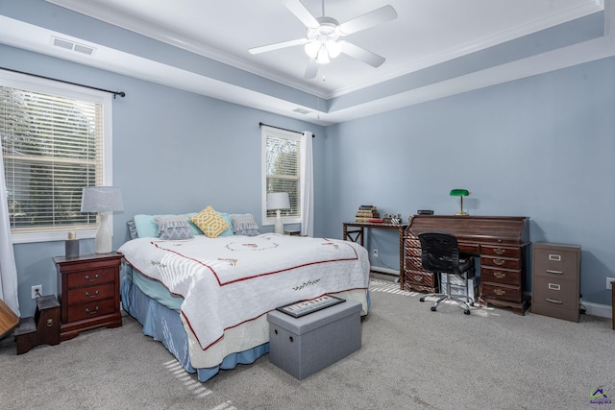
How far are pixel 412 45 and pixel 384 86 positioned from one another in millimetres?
852

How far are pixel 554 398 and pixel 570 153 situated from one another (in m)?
2.77

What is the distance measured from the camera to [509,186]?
3.95 meters

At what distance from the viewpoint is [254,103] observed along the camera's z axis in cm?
471

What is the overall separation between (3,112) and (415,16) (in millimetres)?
3976

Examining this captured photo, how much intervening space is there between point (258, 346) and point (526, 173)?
142 inches

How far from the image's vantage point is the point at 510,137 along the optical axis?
393 centimetres

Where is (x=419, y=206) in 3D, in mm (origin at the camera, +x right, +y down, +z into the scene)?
(1668, 29, 4785)

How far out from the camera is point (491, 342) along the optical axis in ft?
8.80

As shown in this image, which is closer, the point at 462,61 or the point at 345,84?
the point at 462,61

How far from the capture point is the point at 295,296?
99.7 inches

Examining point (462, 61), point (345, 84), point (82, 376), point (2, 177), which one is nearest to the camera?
point (82, 376)

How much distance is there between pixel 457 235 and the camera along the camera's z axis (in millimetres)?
3877

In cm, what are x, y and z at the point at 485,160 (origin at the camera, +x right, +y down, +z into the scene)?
(230, -57, 414)

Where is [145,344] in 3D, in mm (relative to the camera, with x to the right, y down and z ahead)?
(-1332, 1146, 2641)

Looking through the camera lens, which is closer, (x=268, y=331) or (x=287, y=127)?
(x=268, y=331)

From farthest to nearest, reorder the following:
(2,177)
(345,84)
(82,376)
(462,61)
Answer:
1. (345,84)
2. (462,61)
3. (2,177)
4. (82,376)

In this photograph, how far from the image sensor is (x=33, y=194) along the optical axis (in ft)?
10.2

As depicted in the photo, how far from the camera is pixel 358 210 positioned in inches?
211

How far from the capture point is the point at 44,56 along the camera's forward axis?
3133mm

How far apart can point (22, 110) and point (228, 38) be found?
2.11m

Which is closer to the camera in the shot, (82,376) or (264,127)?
(82,376)

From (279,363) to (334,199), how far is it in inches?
157
